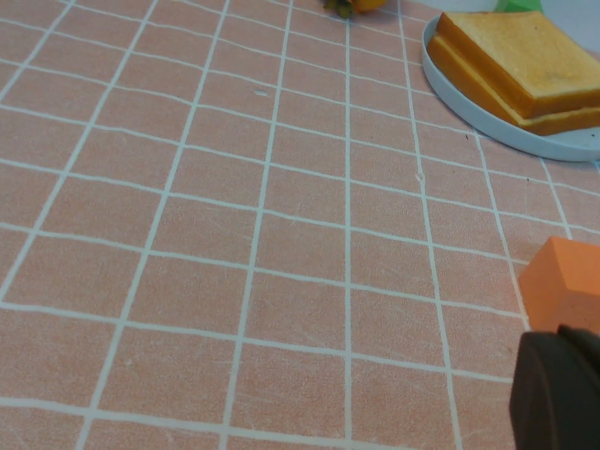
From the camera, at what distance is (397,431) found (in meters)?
0.240

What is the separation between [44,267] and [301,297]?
0.114 m

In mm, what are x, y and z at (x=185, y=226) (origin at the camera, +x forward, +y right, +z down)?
(290, -58, 1)

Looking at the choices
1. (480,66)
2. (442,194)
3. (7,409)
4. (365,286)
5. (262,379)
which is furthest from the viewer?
(480,66)

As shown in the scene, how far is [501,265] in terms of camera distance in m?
0.336

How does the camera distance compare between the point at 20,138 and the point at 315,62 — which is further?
the point at 315,62

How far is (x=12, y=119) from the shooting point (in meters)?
0.310

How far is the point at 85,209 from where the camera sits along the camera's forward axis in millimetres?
280

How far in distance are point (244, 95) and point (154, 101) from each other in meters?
0.062

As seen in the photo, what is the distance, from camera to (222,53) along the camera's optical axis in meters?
0.417

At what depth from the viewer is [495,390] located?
26.9 centimetres

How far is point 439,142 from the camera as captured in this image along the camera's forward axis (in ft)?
1.361

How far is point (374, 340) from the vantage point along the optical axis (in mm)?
271

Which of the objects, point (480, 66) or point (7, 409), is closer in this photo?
point (7, 409)

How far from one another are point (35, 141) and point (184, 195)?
8.0cm

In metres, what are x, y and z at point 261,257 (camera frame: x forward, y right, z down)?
(0.289, -0.019, 0.016)

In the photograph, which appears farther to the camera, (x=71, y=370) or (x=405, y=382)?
(x=405, y=382)

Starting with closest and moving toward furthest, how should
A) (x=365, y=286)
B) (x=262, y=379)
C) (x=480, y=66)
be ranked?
1. (x=262, y=379)
2. (x=365, y=286)
3. (x=480, y=66)

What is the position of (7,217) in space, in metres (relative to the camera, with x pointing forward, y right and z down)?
(0.265, -0.131, -0.003)

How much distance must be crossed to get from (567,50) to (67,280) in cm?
42.2

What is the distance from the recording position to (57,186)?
28.5 cm

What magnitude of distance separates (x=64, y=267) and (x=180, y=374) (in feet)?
0.235

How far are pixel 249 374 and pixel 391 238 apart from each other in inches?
4.97
